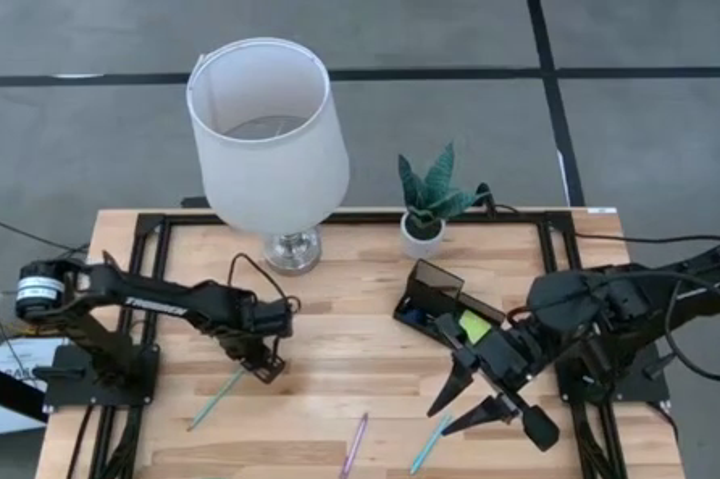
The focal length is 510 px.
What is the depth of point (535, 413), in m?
0.535
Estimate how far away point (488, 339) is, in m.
0.529
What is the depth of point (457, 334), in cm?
59.5
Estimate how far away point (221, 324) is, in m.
0.805
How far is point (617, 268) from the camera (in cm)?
56.8
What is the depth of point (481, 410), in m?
0.568
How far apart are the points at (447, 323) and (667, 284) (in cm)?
25.1
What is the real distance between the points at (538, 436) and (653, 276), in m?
0.230
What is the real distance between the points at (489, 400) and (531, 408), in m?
0.043
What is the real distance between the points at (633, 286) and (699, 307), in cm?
24.9
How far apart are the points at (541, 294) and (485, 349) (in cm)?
7.9
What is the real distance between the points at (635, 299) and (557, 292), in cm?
11.4
